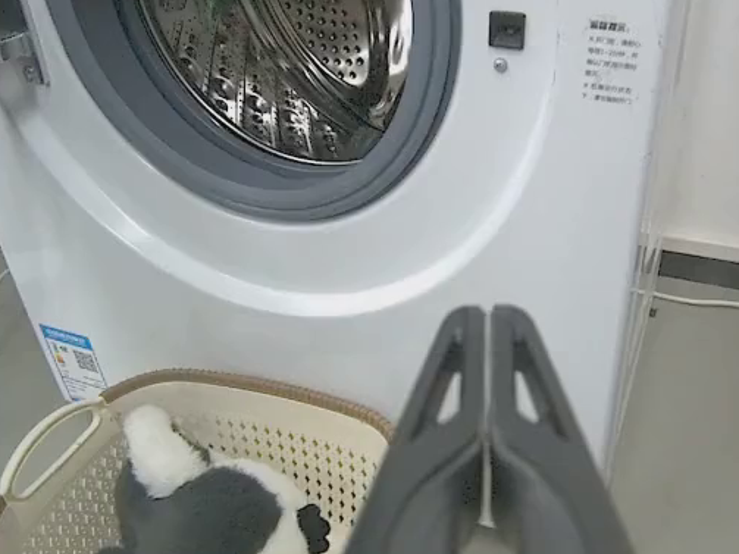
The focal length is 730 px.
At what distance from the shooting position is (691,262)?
992 millimetres

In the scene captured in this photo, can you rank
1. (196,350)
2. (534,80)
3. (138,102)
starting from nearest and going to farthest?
(534,80)
(138,102)
(196,350)

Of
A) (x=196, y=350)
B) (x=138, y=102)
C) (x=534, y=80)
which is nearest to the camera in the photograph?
(x=534, y=80)

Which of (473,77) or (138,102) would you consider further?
(138,102)

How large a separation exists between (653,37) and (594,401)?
267mm

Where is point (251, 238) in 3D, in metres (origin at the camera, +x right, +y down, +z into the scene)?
(-0.096, -0.032, 0.623)

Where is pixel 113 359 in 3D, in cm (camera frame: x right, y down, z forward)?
(-25.7, 8.4, 77.6)

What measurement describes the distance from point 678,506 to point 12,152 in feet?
2.33

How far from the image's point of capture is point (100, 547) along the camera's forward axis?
686 mm

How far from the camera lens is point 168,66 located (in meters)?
0.66

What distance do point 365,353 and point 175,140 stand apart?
236 millimetres

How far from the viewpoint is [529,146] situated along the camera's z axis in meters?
0.46

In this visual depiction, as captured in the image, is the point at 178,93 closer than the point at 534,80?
No

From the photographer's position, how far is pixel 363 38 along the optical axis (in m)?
0.88

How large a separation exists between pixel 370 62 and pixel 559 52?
517mm

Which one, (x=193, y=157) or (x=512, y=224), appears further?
(x=193, y=157)

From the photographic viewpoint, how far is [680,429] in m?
0.78

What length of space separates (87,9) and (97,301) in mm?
276

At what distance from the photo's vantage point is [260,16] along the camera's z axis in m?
0.79

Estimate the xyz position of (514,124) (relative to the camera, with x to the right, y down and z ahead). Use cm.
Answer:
(9.4, -9.9, 46.0)

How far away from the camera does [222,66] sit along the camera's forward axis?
728 mm

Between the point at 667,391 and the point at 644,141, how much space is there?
0.52 meters

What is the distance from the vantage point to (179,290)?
26.36 inches
